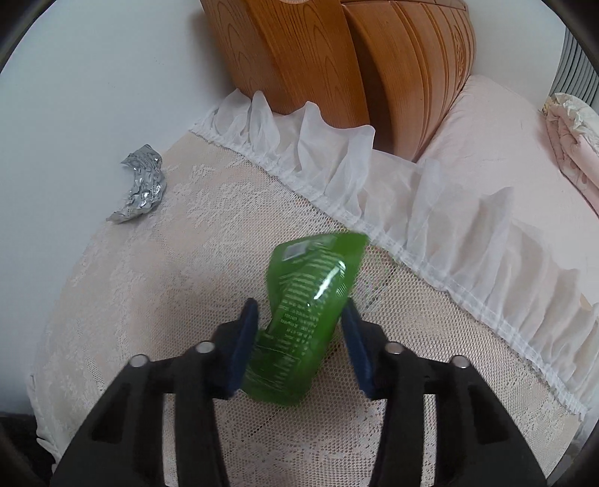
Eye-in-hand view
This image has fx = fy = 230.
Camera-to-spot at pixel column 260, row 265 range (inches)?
about 6.1 in
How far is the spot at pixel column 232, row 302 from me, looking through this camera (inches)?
about 5.9 in
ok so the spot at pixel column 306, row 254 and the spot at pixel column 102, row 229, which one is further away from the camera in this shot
the spot at pixel column 102, row 229
